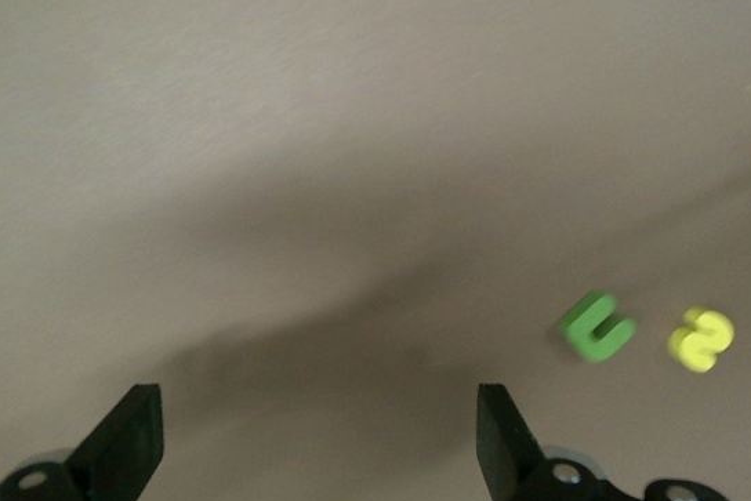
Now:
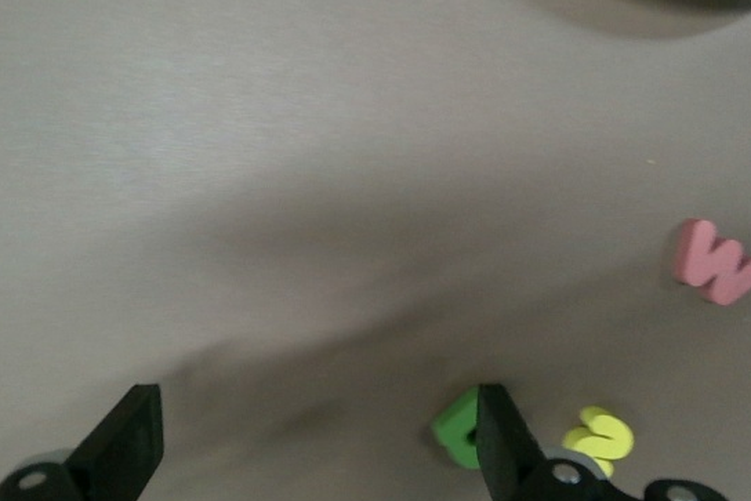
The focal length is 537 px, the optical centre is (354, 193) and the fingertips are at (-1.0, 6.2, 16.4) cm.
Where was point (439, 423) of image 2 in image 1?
[566, 322]
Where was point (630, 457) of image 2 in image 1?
[730, 350]
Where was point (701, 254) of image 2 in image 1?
out of view
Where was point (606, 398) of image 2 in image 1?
[710, 298]
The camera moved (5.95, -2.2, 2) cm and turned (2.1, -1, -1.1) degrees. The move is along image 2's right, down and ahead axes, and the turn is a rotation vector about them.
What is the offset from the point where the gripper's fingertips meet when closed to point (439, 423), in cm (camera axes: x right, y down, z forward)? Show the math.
In image 1: (566, 322)
Lens distortion: small
Corrected for the turn = (566, 322) rotated by (-2.1, 1, 1.1) degrees = (576, 348)
Disparity in x = 576 − 439 = 137 px
Pixels from centre = 576 − 354 = 222 px
Depth = (focal length × move right − pixels from centre × move ahead) / disparity = (537 × 5.95 − 222 × 2) / 137 = (3195.15 − 444) / 137 = 2751.15 / 137 = 20.1 cm
Right of the camera = (x − centre x) × depth / focal length = (439 − 354) × 20.1 / 537 = 3.2 cm
Down from the camera = (y − centre y) × depth / focal length = (423 − 193) × 20.1 / 537 = 8.6 cm
Offset = (right, down, depth) − fingertips = (3.2, 8.6, 20.1) − (-1.0, 6.2, 16.4) = (4.2, 2.4, 3.7) cm
Between the fingers? no
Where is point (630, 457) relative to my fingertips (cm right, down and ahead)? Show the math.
In image 1: (730, 350)
Lens distortion: small
Corrected for the turn = (730, 350) rotated by (-2.1, 1, 1.1) degrees = (745, 381)
Disparity in x = 745 − 630 = 115 px
Pixels from centre = 745 − 354 = 391 px
Depth = (focal length × move right − pixels from centre × move ahead) / disparity = (537 × 5.95 − 391 × 2) / 115 = (3195.15 − 782) / 115 = 2413.15 / 115 = 21.0 cm
Right of the camera ≈ 10.9 cm
Down from the camera ≈ 10.5 cm
Offset = (right, down, depth) − fingertips = (10.9, 10.5, 21.0) − (-1.0, 6.2, 16.4) = (11.9, 4.3, 4.6) cm
Between the fingers? no
